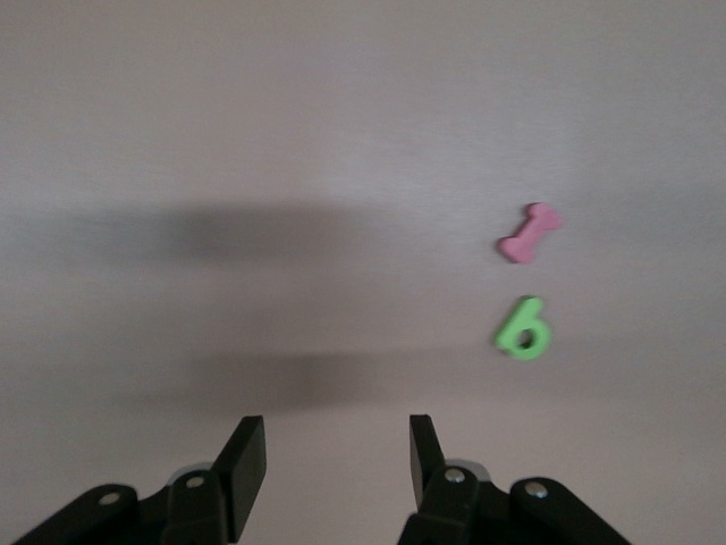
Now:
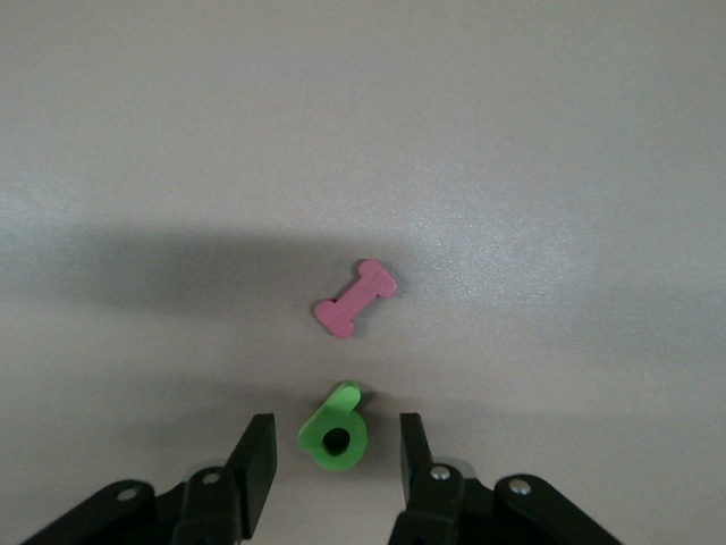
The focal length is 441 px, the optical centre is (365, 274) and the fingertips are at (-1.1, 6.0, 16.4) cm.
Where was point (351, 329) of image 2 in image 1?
[529, 257]
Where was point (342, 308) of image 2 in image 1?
[520, 242]
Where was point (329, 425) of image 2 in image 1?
[518, 327]
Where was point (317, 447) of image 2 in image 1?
[510, 345]
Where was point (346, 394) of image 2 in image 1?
[531, 303]
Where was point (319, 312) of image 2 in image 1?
[502, 247]
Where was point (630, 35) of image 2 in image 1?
out of view
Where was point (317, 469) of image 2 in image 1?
[509, 361]
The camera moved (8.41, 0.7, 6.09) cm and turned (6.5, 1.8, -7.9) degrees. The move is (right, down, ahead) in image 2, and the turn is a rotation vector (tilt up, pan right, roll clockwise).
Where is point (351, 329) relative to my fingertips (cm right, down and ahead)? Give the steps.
In image 1: (529, 257)
Lens distortion: small
Without the rotation = (529, 257) rotated by (-6.5, -1.8, 7.9) degrees = (512, 329)
Shift in x = 512 - 351 = 161 px
Pixels from centre = 512 - 365 = 147 px
Depth = (focal length * move right - pixels from centre * move ahead) / shift = (441 * 8.41 - 147 * 6.09) / 161 = (3708.81 - 895.23) / 161 = 2813.58 / 161 = 17.5 cm
Right of the camera = (x - centre x) * depth / focal length = (351 - 365) * 17.5 / 441 = -0.6 cm
Down from the camera = (y - centre y) * depth / focal length = (329 - 274) * 17.5 / 441 = 2.2 cm
From the fingertips = (right, down, depth) - fingertips = (-0.6, 2.2, 17.5) - (-1.1, 6.0, 16.4) = (0.5, -3.8, 1.1) cm
Would closing now pinch that exact spot? no
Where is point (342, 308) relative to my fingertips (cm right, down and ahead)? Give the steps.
In image 1: (520, 242)
Lens distortion: small
Without the rotation = (520, 242) rotated by (-6.5, -1.8, 7.9) degrees = (504, 312)
Shift in x = 504 - 342 = 162 px
Pixels from centre = 504 - 365 = 139 px
Depth = (focal length * move right - pixels from centre * move ahead) / shift = (441 * 8.41 - 139 * 6.09) / 162 = (3708.81 - 846.51) / 162 = 2862.3 / 162 = 17.7 cm
Right of the camera = (x - centre x) * depth / focal length = (342 - 365) * 17.7 / 441 = -0.9 cm
Down from the camera = (y - centre y) * depth / focal length = (308 - 274) * 17.7 / 441 = 1.4 cm
From the fingertips = (right, down, depth) - fingertips = (-0.9, 1.4, 17.7) - (-1.1, 6.0, 16.4) = (0.2, -4.6, 1.3) cm
Would closing now pinch that exact spot? no
